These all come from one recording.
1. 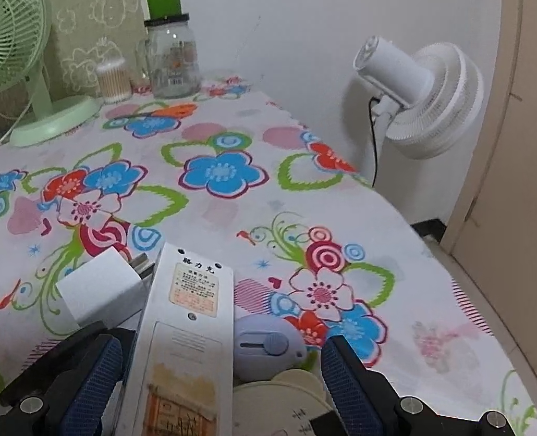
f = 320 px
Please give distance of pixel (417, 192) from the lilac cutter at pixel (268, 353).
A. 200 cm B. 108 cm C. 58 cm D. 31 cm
B
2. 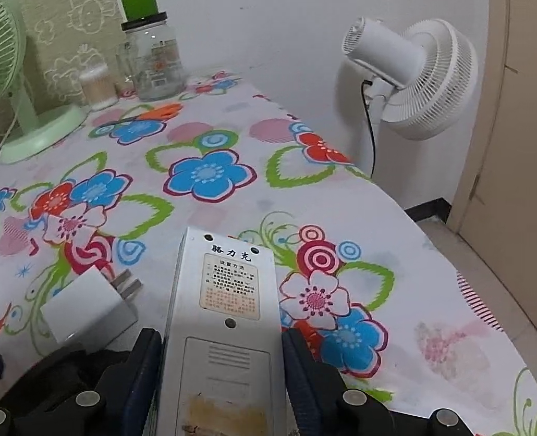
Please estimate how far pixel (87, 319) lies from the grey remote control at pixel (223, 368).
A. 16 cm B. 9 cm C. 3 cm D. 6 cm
B
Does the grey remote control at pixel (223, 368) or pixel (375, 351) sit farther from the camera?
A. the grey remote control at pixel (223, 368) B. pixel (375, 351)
B
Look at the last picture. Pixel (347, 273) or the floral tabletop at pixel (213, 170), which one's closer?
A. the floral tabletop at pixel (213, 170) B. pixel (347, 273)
B
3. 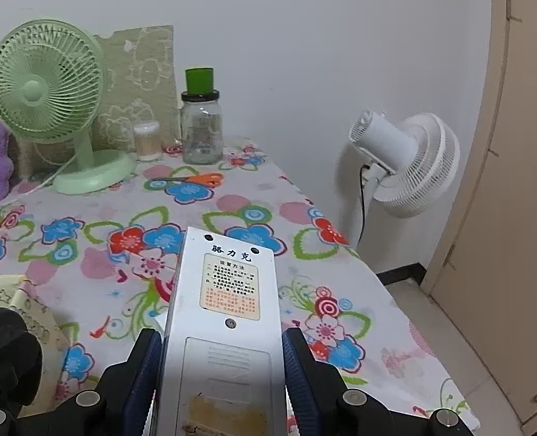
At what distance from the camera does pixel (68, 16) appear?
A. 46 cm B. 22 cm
A
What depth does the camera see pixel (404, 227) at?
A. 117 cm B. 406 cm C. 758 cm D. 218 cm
A
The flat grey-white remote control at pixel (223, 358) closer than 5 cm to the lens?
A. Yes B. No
B
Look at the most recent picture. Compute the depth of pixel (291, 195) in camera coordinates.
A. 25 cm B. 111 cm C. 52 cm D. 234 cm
C
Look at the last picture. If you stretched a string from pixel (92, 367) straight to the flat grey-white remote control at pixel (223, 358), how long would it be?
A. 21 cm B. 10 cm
A
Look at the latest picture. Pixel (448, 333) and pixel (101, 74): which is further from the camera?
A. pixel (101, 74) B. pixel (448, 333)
B
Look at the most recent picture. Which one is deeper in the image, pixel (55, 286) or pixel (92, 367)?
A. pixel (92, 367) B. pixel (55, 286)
B
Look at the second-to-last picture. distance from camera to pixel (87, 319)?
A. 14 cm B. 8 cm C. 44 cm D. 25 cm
A
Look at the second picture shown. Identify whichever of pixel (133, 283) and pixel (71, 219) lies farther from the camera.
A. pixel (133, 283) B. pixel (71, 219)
B
